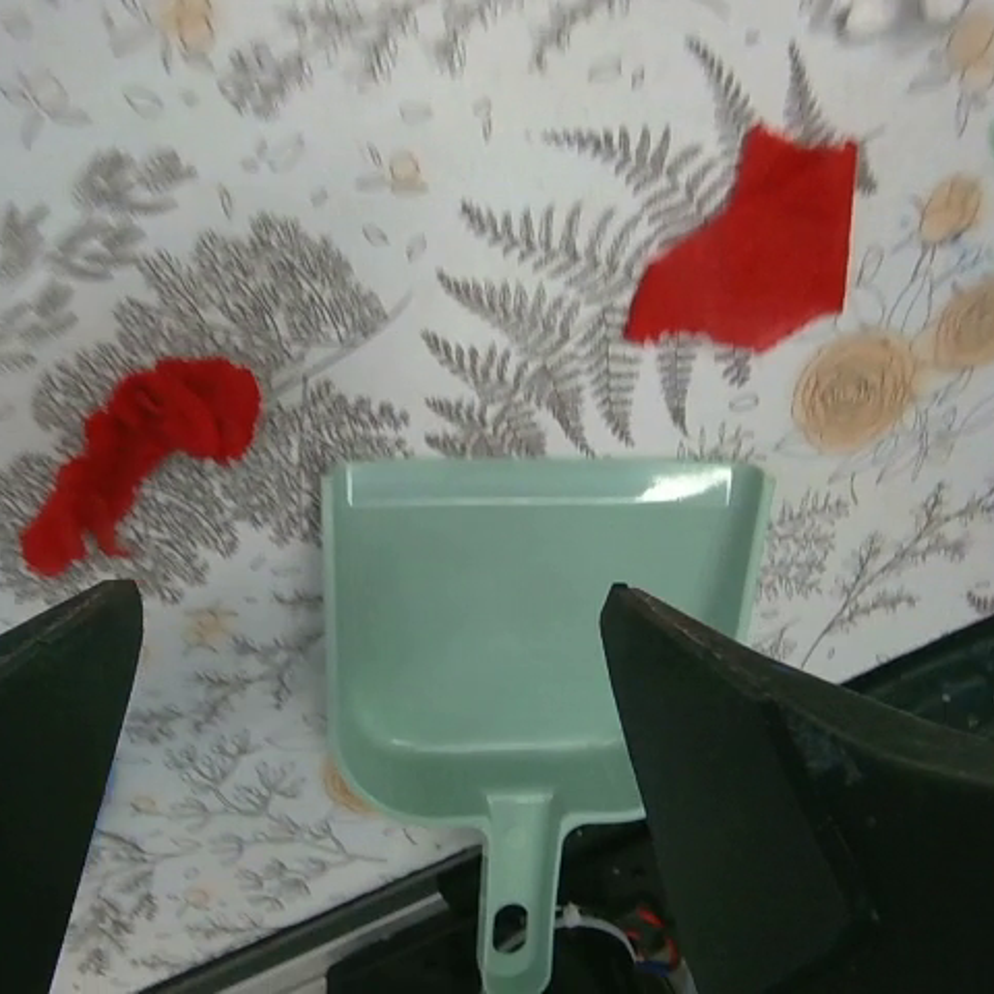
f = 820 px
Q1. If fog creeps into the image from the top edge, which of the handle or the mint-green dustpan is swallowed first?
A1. the mint-green dustpan

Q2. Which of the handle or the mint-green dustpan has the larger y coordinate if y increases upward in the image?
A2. the mint-green dustpan

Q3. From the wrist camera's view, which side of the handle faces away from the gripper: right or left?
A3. right

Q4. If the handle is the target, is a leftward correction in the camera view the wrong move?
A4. yes

